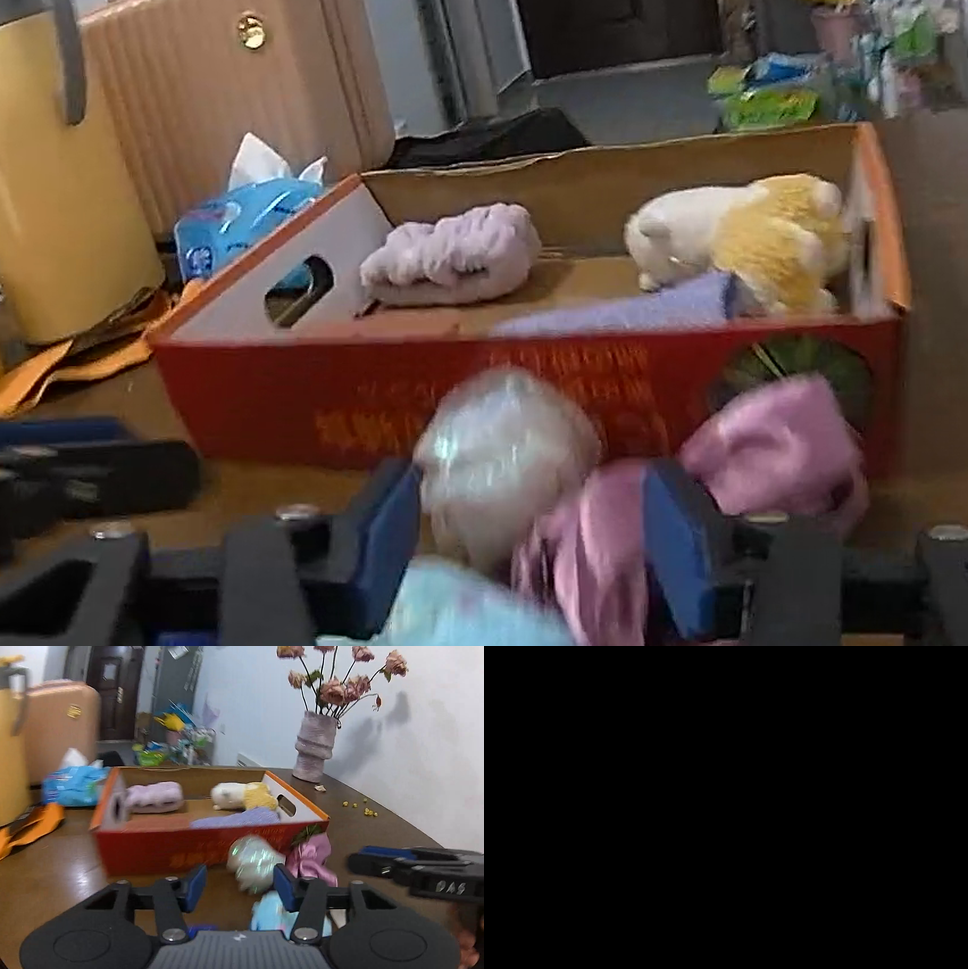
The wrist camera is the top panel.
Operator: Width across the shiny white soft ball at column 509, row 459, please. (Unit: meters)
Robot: roughly 0.066 m
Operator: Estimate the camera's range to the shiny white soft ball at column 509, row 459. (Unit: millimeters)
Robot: roughly 266 mm
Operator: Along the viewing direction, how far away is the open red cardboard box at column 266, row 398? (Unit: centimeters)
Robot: roughly 35.6 cm
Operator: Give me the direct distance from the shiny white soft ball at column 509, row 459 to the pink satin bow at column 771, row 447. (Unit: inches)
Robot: roughly 3.2 in
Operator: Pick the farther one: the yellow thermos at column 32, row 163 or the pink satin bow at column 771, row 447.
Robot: the yellow thermos
